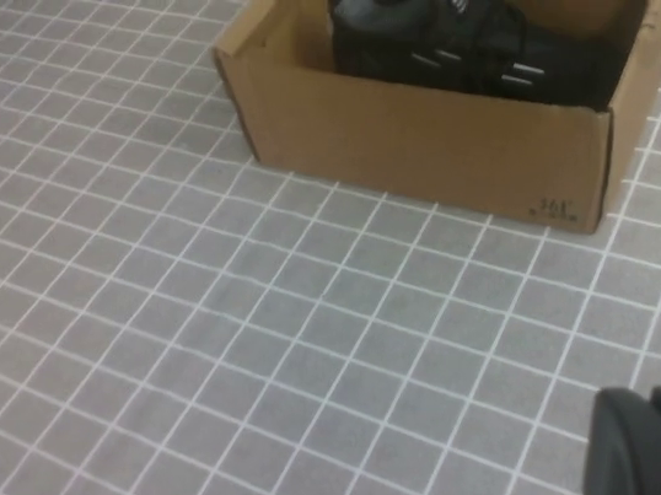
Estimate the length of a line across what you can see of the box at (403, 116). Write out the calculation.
Real size ≈ 33.8 cm
Edge pixels: (241, 116), (646, 116)
Size in pixels = 646 − 241 = 405 px
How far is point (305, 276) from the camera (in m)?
0.61
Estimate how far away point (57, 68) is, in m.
0.86
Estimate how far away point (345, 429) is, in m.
0.52
